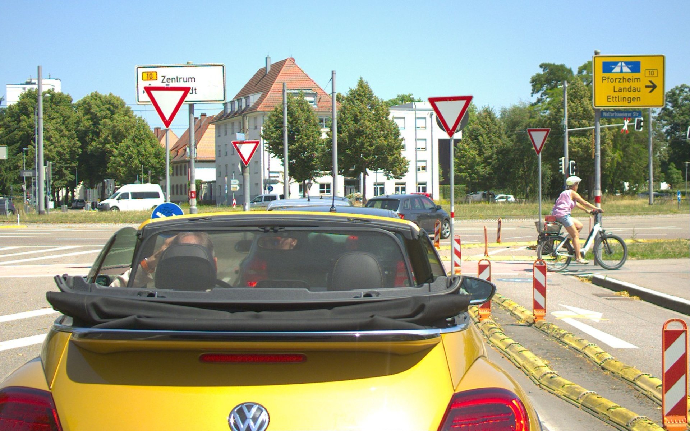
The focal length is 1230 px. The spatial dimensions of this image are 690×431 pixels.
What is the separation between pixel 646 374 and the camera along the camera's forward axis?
10231mm

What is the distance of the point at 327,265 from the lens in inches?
184

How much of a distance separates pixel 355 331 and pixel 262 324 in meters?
0.29

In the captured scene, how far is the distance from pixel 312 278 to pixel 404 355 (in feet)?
3.99

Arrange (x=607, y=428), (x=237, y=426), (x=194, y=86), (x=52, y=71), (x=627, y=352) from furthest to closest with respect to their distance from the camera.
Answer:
(x=52, y=71) > (x=194, y=86) > (x=627, y=352) > (x=607, y=428) > (x=237, y=426)

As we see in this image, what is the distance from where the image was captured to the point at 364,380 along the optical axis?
3.50m

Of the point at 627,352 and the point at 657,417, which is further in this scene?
the point at 627,352

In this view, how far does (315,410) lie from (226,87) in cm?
2250

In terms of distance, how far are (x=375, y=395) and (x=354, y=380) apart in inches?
3.5

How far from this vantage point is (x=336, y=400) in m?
3.42

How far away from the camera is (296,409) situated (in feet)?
11.1

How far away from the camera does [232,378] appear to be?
3528 millimetres

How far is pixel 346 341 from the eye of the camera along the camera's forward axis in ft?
11.9

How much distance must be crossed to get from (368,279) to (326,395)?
1.26m

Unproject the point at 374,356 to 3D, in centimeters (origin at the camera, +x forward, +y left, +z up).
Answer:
(331, -9, -39)

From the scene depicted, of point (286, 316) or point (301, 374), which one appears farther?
point (286, 316)

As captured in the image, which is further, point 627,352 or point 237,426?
point 627,352

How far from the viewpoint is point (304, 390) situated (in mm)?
3443

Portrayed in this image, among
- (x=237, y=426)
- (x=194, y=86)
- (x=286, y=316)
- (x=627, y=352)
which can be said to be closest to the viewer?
(x=237, y=426)

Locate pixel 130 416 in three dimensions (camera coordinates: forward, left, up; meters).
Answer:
(3.47, 0.60, -0.57)

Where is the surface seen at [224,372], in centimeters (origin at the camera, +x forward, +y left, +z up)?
(347, 33, -45)

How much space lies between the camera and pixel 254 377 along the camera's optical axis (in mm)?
3539

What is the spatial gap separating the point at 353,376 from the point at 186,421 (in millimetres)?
490
